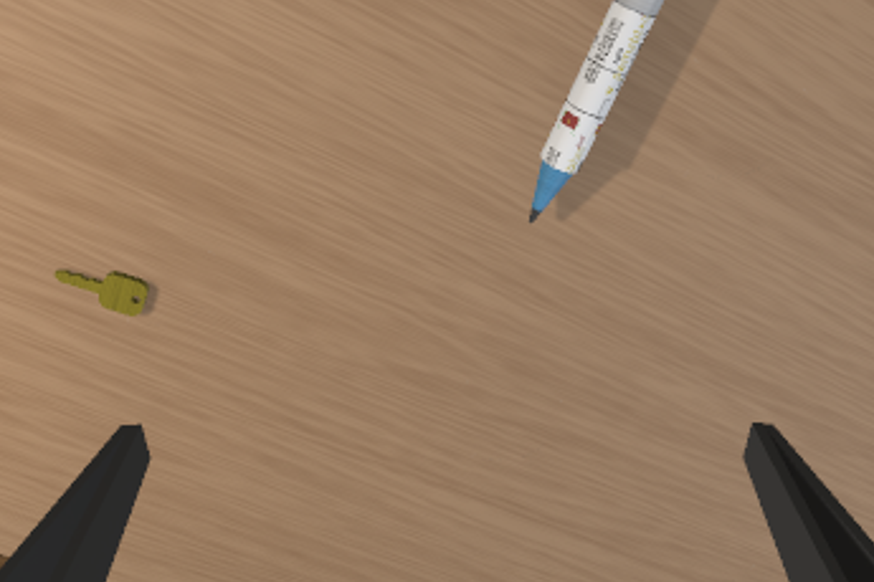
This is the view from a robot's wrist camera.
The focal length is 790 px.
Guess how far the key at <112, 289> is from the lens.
34.1 centimeters
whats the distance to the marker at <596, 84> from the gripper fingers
20.4 centimeters
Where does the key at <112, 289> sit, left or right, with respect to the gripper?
left
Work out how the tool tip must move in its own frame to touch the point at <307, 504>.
left: 7.1 centimeters, down: 25.6 centimeters, forward: 19.5 centimeters
